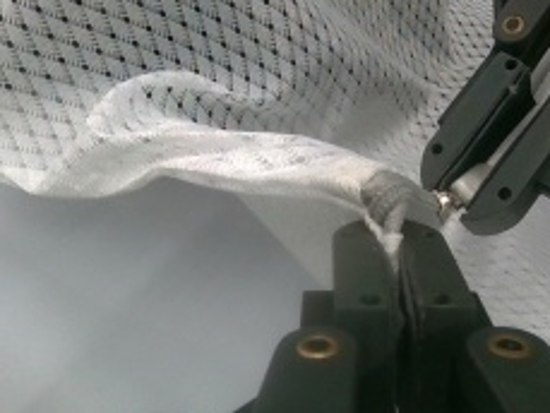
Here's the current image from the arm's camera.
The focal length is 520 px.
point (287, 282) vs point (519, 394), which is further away point (287, 282)
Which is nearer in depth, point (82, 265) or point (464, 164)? point (464, 164)
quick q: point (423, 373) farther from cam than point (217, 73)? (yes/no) no
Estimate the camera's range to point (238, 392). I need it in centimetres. 17.8cm
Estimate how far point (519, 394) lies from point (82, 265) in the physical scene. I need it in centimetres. 17.8cm
